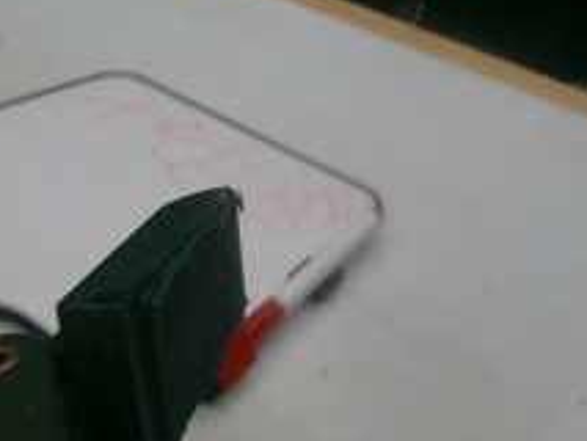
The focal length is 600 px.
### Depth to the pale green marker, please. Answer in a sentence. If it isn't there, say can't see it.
can't see it

### From where the camera is, is the point at (249, 315) the more distant one compared to the point at (48, 230)? Answer yes or no.
No.

### Find a marker. Give the pixel, then the depth in mm. If it isn't there, say can't see it.
(290, 290), 243 millimetres

### Estimate, in the real 3D scene, the distance from the point at (403, 169) to the point at (64, 169). Tell me briefly.
About 173 millimetres apart.

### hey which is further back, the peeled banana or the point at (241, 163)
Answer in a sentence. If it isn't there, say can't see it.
can't see it

